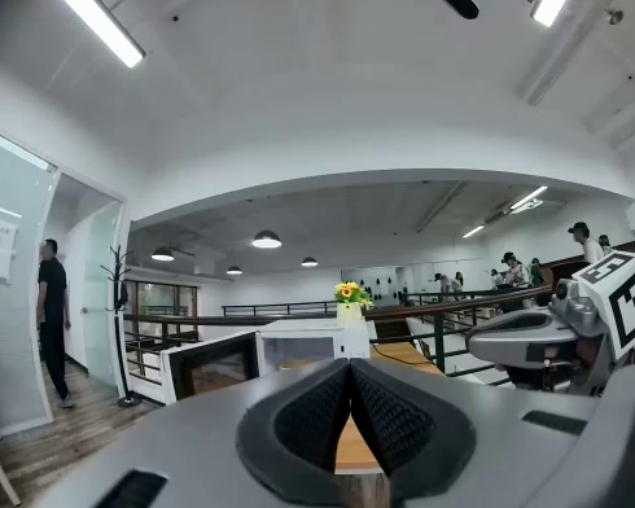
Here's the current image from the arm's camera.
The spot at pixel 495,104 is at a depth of 139 cm.
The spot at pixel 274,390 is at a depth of 7 cm.
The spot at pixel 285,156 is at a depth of 163 cm.
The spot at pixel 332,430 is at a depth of 8 cm.
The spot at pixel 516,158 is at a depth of 121 cm.
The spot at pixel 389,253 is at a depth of 536 cm.
